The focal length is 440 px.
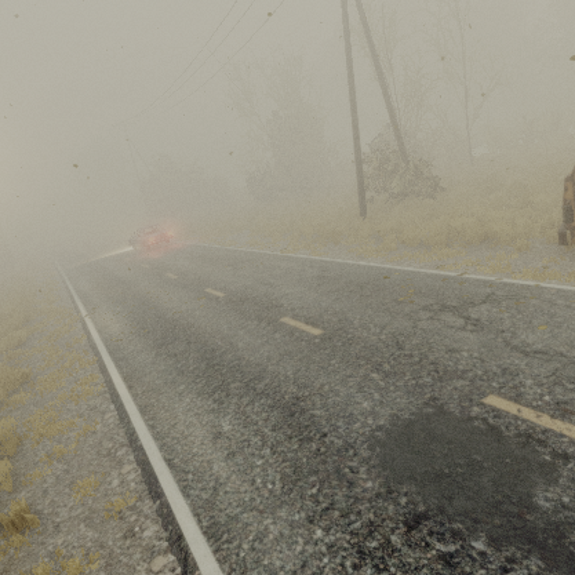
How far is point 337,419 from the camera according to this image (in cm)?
579

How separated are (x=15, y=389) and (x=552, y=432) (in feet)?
36.8

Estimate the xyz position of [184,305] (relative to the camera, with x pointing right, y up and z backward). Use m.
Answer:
(-3.11, -0.54, -12.92)

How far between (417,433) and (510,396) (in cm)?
122

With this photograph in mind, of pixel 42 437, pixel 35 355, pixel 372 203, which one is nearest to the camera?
pixel 42 437

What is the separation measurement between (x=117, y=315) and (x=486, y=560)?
12.8 metres

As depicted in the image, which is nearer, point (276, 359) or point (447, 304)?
point (276, 359)

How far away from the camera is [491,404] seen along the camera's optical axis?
5.35 meters

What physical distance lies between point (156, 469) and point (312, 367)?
285 centimetres

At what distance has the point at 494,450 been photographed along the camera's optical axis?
467 cm

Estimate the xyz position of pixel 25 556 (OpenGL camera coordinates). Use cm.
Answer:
(-318, -325, -508)

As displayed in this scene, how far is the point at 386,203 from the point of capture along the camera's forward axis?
68.5 ft

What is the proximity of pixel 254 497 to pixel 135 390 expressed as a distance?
4.32 m

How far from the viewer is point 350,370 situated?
6.89 meters

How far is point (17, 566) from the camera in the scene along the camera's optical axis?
195 inches

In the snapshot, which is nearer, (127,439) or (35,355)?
(127,439)

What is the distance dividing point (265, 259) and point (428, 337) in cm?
959

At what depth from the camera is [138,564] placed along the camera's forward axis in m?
4.59

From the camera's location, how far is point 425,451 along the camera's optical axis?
4.88 m

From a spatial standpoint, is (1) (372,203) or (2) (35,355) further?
(1) (372,203)

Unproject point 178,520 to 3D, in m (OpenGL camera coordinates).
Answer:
(-1.24, -2.63, -4.89)

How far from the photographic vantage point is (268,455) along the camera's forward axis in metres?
5.48

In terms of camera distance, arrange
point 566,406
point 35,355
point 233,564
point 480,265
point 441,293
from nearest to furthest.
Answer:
1. point 233,564
2. point 566,406
3. point 441,293
4. point 480,265
5. point 35,355
